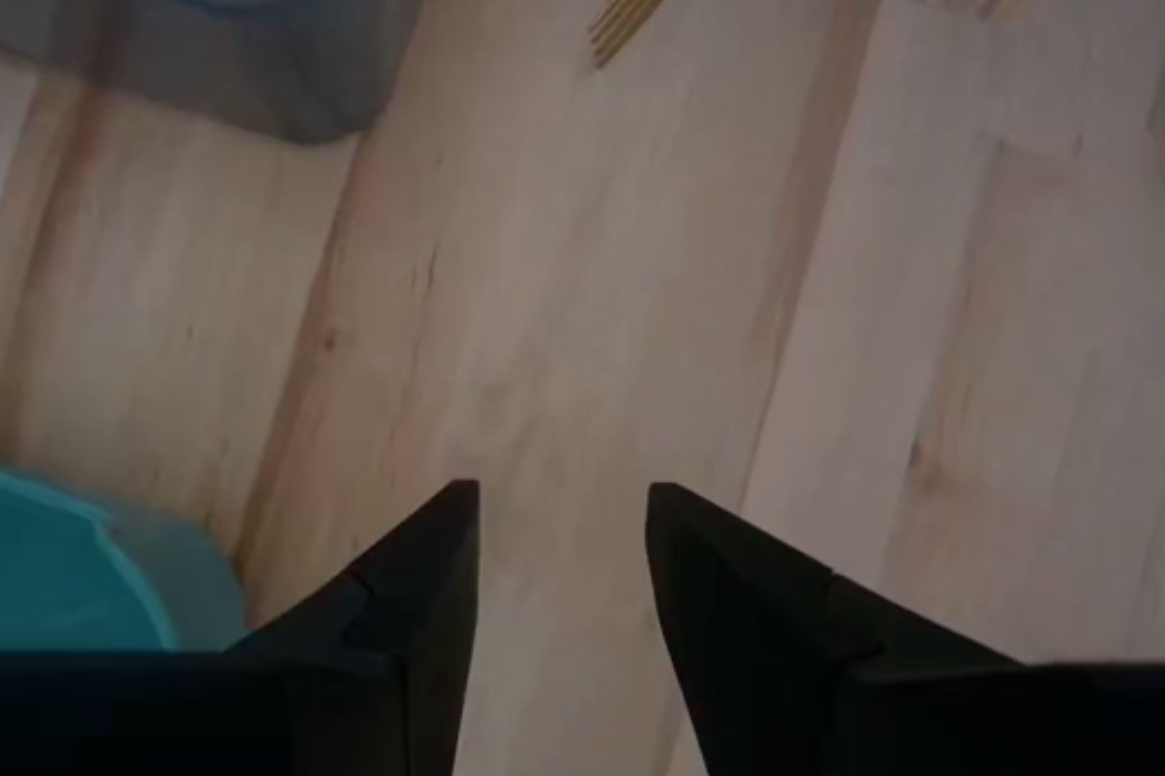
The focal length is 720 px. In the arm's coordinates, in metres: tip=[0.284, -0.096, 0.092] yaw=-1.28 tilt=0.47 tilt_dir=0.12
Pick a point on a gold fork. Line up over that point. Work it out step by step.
Gold fork: pixel (608, 41)
Going straight down, the gripper lands at: (514, 503)
Gap right in the image: about 0.027 m
Gap up in the image: about 0.136 m
Image right, in the arm's axes = (cos(yaw), sin(yaw)) = (cos(-1.28), sin(-1.28)) = (0.287, -0.958)
Image up, in the arm's axes = (-sin(yaw), cos(yaw)) = (0.958, 0.287)
Move = gap right * image right + gap up * image up = 0.027 * (0.287, -0.958) + 0.136 * (0.958, 0.287) = (0.138, 0.013) m
New position = tip + move = (0.284, -0.096) + (0.138, 0.013) = (0.422, -0.083) m
Distance to move = sqrt(0.138^2 + 0.013^2) = 0.139 m
Lined up before the move (within 0.02 m)? 0.139 >= 0.02, so no
